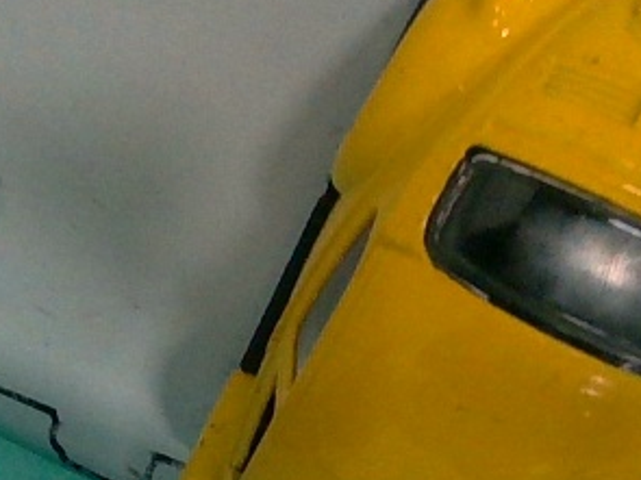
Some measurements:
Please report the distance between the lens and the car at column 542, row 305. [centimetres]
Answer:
About 7.6 centimetres from the camera.
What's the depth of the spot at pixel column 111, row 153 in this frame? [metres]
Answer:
Maybe 0.121 metres.
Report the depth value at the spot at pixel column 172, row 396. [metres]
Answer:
I'd say 0.144 metres.
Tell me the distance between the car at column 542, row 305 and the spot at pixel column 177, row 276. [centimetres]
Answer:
Somewhere around 6.7 centimetres.
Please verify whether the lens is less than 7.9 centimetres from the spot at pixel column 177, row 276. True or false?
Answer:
false
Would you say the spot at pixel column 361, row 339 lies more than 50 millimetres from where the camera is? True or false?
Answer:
true
